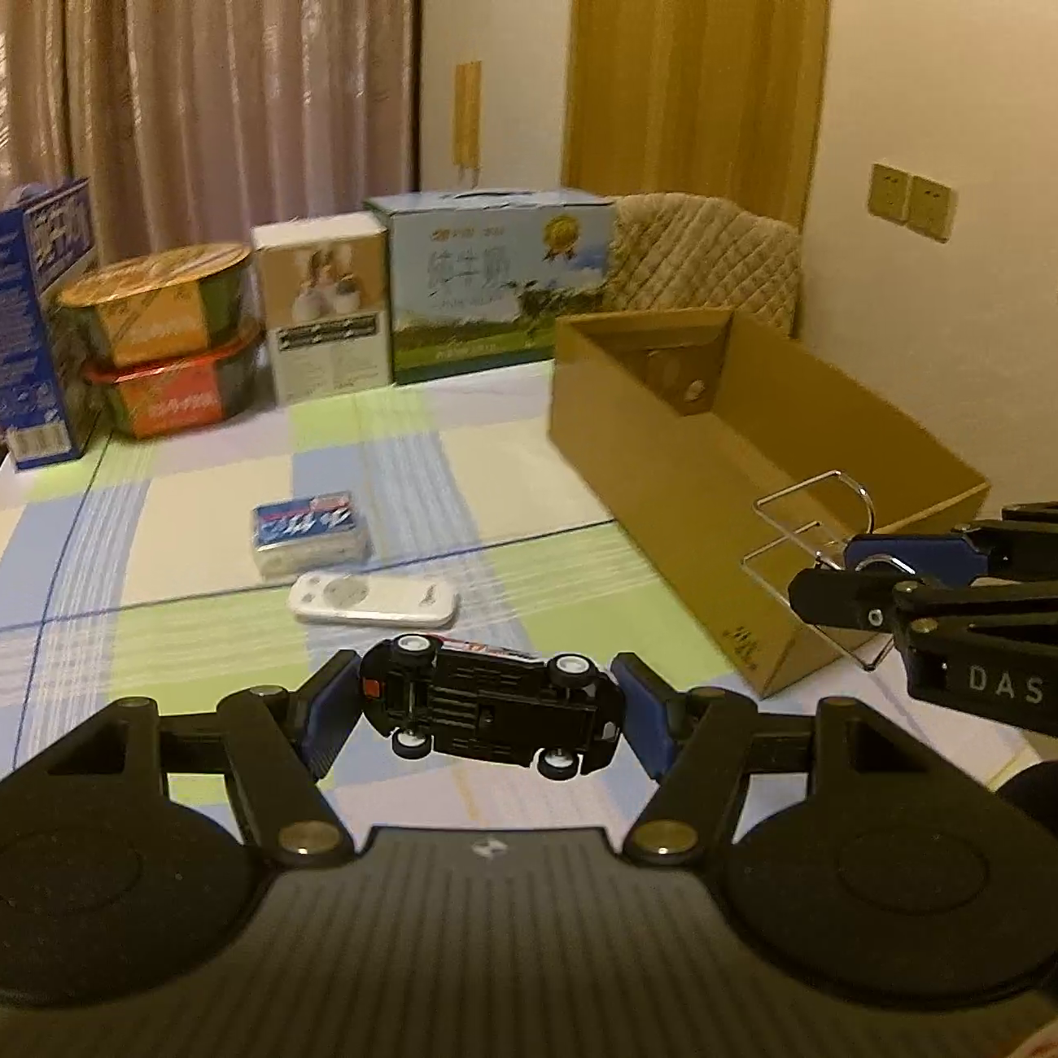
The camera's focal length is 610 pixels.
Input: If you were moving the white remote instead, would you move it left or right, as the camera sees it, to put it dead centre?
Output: right
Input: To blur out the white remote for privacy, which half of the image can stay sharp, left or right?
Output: right
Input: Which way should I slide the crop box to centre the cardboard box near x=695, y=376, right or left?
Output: right
